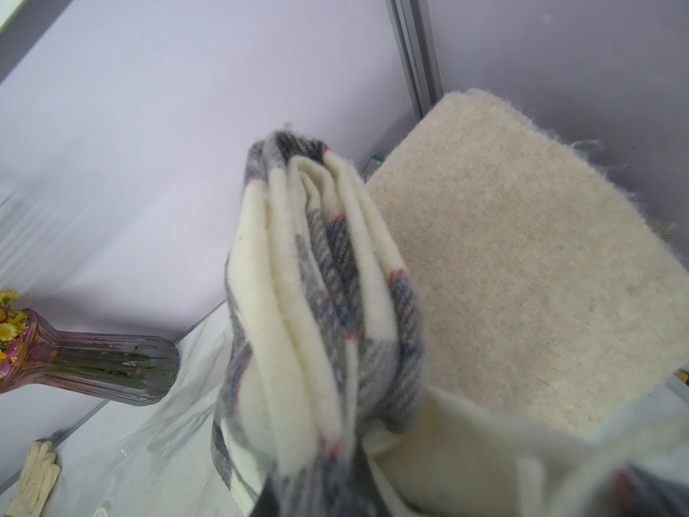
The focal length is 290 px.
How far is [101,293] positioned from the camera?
39.2cm

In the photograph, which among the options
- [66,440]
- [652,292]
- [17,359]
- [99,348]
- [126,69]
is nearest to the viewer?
[652,292]

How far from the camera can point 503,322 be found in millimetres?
229

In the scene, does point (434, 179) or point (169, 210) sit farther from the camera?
point (169, 210)

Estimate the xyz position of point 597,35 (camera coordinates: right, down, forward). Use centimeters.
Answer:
(17.2, -14.3, 21.6)

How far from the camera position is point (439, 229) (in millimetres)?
234

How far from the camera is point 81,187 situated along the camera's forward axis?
0.964 feet

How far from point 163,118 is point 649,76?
15.97 inches

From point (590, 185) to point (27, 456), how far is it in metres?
0.982

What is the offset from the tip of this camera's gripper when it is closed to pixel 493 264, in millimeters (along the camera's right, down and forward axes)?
(118, -45, 131)

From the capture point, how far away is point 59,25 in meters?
0.212

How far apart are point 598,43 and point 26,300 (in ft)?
2.100

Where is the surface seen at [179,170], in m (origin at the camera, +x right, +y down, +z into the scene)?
(-0.206, -0.102, 0.338)

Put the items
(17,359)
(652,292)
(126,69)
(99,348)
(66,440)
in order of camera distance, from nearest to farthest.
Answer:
(652,292)
(126,69)
(17,359)
(99,348)
(66,440)

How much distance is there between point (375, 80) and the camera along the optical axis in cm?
39.3

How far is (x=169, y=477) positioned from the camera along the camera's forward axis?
0.407m

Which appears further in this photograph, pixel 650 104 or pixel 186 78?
pixel 186 78

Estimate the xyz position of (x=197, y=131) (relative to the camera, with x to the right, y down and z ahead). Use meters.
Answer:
(-0.172, -0.139, 0.320)

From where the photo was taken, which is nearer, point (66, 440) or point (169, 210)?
point (169, 210)

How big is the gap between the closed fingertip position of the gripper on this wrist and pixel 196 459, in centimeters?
43.1

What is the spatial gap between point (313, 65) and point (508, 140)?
0.791ft

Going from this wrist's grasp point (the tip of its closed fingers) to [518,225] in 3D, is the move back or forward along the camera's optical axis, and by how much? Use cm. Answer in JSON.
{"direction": "forward", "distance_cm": 12.1}

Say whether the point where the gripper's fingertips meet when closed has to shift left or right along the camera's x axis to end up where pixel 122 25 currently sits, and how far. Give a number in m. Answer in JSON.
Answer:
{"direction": "left", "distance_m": 0.186}

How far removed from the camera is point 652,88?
213mm

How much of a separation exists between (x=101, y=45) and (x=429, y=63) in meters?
0.353

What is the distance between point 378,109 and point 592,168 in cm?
29.3

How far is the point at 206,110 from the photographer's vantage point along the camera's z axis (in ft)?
1.020
